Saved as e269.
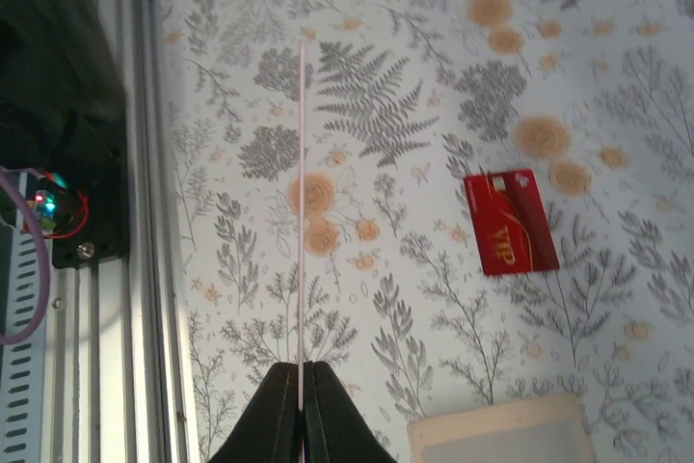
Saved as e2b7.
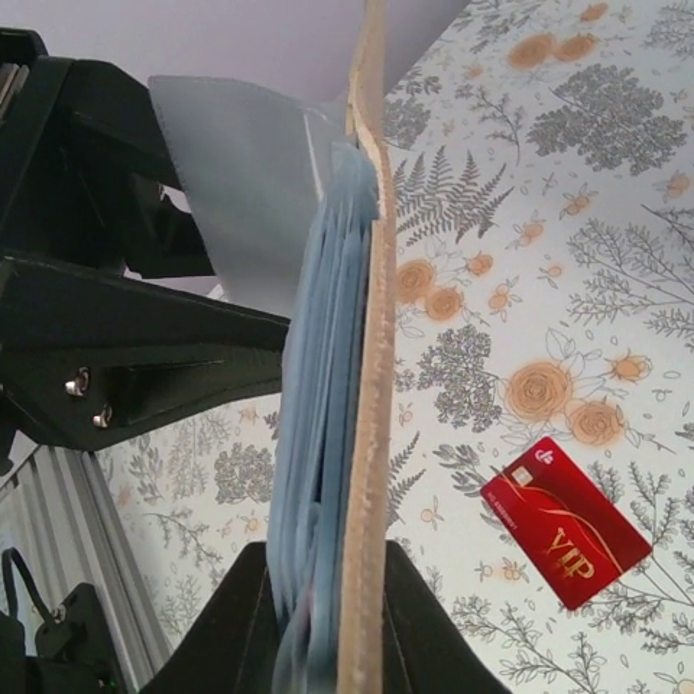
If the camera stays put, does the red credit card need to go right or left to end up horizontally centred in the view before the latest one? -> left
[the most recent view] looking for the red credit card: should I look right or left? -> right
